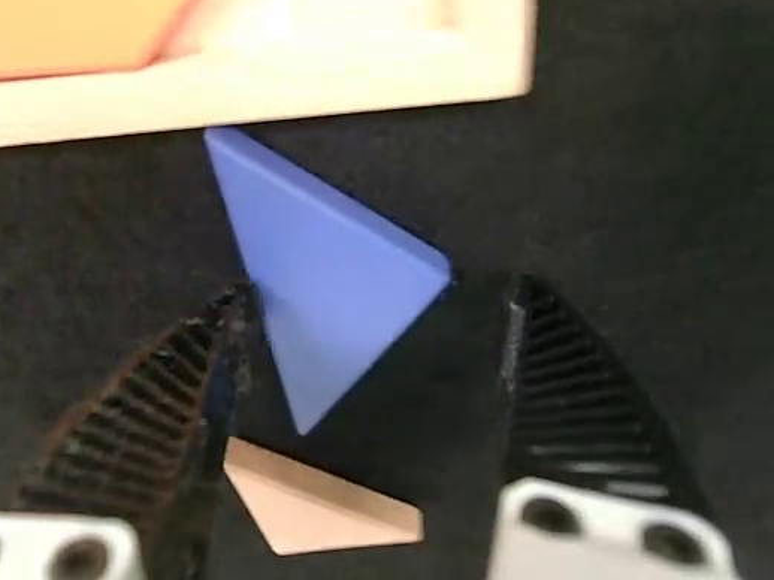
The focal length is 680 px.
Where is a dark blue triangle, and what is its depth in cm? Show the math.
Position in the image: (342, 277)
Edge pixels: (254, 282), (406, 233)
Size in pixels = √((406 - 254)² + (282 - 233)²) = 160 px
True size ≈ 3.1 cm
Depth = focal length · true size / size in pixels = 680 · 3.1 / 160 = 13.2 cm
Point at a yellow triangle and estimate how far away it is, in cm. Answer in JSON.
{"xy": [307, 511], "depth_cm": 15.3}
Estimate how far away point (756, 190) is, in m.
0.12
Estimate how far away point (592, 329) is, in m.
0.11
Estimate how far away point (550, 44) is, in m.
0.11
